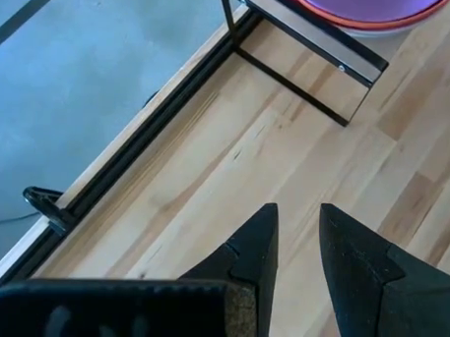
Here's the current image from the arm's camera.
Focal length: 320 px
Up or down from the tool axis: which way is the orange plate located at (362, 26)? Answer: up
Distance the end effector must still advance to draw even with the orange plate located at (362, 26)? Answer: 217 millimetres
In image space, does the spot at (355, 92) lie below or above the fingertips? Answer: above
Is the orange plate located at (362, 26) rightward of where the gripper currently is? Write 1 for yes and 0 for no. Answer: 1
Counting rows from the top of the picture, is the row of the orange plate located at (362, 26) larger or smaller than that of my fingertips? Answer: smaller
